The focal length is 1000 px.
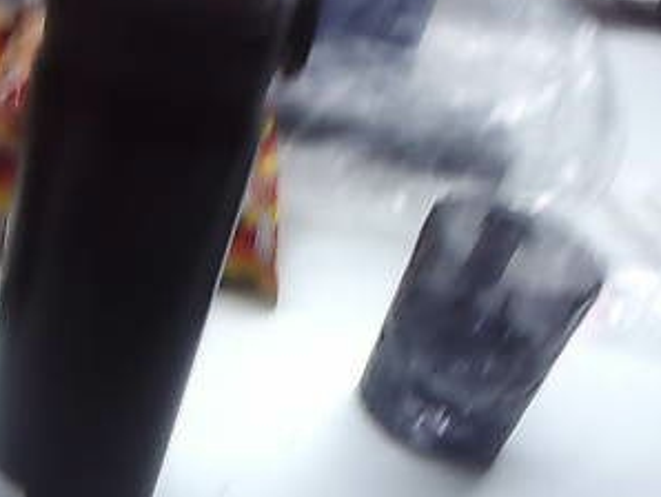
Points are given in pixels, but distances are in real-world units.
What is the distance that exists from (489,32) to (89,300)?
43.2 cm

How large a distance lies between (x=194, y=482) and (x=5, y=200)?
0.16 m

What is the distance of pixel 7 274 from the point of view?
288 mm

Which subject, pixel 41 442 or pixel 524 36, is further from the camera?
pixel 524 36

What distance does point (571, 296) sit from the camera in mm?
400

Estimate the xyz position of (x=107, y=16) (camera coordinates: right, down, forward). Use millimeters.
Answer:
(-52, -53, 237)

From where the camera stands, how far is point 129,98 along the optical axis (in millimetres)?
245

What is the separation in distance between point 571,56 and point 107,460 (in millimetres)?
423

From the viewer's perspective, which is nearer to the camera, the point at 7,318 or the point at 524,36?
the point at 7,318

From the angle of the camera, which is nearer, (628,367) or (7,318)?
(7,318)

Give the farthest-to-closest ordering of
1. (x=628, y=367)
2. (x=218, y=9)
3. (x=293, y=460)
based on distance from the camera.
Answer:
1. (x=628, y=367)
2. (x=293, y=460)
3. (x=218, y=9)

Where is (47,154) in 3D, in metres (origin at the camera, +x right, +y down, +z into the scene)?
(-0.073, -0.024, 0.260)

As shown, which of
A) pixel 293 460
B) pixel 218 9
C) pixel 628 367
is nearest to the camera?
pixel 218 9

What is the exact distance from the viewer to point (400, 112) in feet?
2.15

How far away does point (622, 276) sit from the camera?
65.2 centimetres

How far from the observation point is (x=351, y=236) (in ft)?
1.94

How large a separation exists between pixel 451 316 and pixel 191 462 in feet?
0.39

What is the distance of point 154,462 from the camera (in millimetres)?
328

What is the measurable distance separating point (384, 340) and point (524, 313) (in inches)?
2.64

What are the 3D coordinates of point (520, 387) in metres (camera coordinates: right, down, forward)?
(0.078, 0.058, 0.420)

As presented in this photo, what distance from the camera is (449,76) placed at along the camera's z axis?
65.2 centimetres

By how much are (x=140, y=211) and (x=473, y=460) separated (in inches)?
9.20

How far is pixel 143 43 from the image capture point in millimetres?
238
